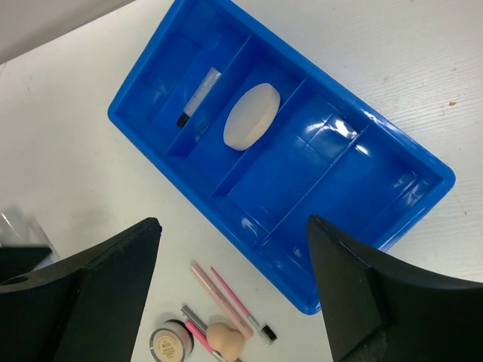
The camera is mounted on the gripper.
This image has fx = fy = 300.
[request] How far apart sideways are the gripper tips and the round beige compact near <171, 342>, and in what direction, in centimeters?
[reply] 9.9 cm to the left, roughly.
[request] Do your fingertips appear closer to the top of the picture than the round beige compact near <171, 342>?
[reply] Yes.
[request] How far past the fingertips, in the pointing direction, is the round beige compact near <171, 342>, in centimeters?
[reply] 1.9 cm ahead.
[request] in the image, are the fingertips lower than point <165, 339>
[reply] No.
